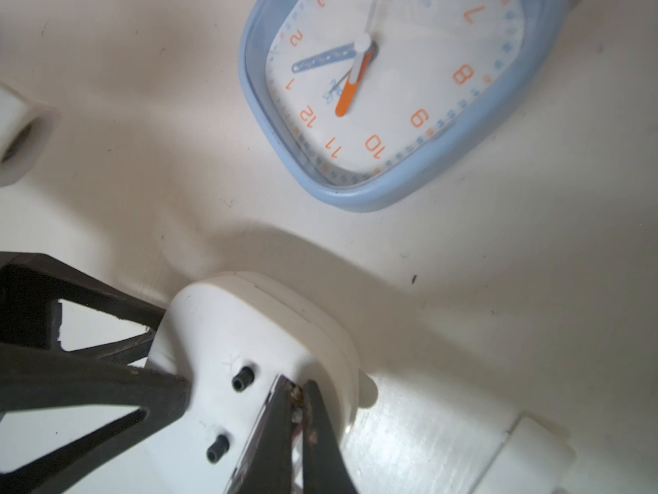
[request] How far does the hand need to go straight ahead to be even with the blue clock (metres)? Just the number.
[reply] 0.049
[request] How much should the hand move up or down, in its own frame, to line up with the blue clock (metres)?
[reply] up by 0.090
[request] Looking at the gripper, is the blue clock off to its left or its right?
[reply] right
